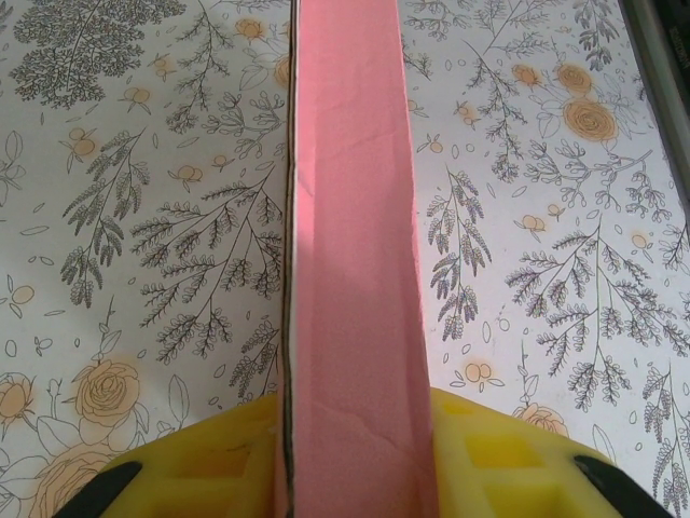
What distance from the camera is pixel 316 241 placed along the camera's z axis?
3.12 inches

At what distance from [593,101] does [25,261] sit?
0.371m

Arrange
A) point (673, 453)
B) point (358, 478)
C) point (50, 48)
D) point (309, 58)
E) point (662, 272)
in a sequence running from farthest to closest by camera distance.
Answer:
point (50, 48), point (662, 272), point (673, 453), point (309, 58), point (358, 478)

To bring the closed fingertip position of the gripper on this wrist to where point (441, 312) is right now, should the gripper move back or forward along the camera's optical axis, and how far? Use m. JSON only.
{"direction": "forward", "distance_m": 0.126}

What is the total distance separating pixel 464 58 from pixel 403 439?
0.307 m

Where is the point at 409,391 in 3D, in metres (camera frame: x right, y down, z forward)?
(0.010, 0.022, 0.072)

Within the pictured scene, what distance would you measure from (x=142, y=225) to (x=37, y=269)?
53 mm

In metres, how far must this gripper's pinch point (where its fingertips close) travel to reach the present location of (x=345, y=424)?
0.027

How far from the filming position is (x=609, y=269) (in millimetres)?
243

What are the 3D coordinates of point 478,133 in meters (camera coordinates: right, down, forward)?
(0.086, -0.083, 0.277)

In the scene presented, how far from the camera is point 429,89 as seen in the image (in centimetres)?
29.0

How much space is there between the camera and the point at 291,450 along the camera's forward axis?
0.222ft

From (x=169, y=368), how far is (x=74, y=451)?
1.88 inches

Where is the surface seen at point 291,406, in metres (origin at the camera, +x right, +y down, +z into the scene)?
(-0.009, 0.024, 0.069)

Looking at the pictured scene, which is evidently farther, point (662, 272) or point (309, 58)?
point (662, 272)

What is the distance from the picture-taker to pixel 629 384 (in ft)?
0.701

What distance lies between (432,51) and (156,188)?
0.711ft

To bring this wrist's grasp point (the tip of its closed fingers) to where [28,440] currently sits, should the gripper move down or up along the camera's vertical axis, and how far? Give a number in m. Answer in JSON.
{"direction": "down", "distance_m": 0.041}

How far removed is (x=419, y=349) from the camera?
0.245 feet

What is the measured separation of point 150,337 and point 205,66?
0.181m

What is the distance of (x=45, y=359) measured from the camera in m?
0.187

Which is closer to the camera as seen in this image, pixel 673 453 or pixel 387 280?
pixel 387 280

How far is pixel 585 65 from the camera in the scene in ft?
1.054

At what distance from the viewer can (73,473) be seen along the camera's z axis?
0.558ft

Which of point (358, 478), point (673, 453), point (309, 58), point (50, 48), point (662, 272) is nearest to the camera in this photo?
point (358, 478)

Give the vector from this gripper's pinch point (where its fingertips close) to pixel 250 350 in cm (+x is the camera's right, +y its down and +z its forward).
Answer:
(-4.8, 0.9, 10.6)

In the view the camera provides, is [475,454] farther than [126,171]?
No
